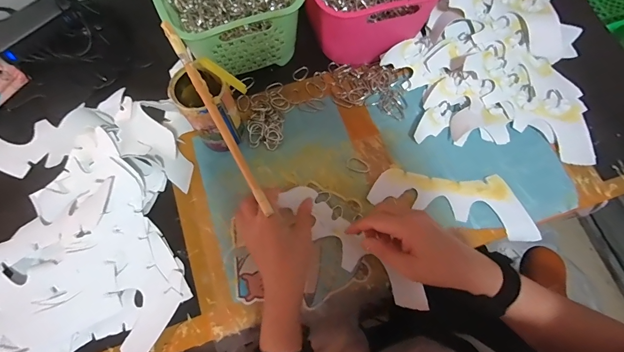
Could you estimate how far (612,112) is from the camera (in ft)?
1.667

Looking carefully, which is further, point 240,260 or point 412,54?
point 412,54

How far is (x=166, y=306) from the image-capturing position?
0.414 metres

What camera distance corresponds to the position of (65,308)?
408 mm

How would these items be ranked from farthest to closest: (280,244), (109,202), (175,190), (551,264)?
(551,264) → (175,190) → (109,202) → (280,244)

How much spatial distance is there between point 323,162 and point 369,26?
195mm

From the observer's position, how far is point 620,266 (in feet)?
3.869

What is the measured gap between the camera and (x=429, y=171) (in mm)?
482

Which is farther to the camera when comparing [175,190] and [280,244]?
[175,190]

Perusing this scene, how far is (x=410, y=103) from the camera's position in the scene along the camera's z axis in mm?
518

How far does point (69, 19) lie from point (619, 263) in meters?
1.699

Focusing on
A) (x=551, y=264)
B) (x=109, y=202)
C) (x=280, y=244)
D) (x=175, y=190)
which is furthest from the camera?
(x=551, y=264)

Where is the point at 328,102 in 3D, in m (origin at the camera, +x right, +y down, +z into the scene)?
(0.025, -0.112, 0.515)

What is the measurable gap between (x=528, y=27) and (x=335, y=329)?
557mm

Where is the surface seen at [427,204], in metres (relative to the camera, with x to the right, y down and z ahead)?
(0.160, 0.040, 0.464)

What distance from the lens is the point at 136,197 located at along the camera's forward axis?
1.440ft

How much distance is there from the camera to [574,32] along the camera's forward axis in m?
0.540

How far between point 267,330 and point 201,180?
22.7cm

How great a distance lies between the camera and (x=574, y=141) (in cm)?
48.5

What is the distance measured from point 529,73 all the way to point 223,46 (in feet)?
1.497

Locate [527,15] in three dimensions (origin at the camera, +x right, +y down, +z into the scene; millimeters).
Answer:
(331, -246, 514)

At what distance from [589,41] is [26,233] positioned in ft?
2.900

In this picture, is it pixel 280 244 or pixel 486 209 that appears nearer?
pixel 280 244
